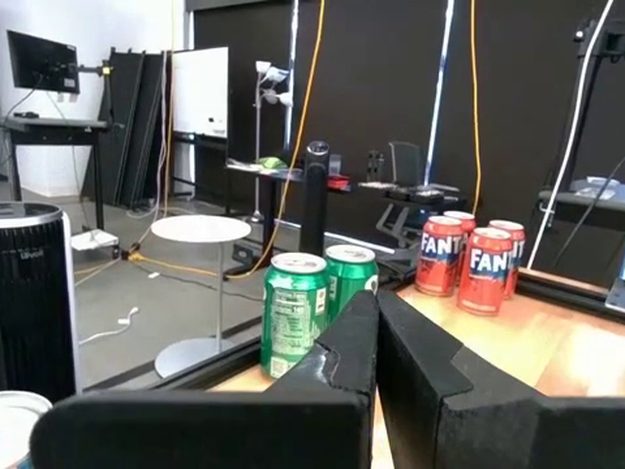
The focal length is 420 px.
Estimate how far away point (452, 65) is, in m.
2.800
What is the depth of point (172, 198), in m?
4.660
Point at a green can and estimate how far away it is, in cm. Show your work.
Position in the image: (296, 275)
Opposite edges: (263, 315), (327, 315)
Apparent size = 327 - 263 = 64 px
Real size ≈ 6.2 cm
Depth = focal length × real size / apparent size = 420 × 6.2 / 64 = 40.7 cm
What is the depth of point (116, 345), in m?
1.989
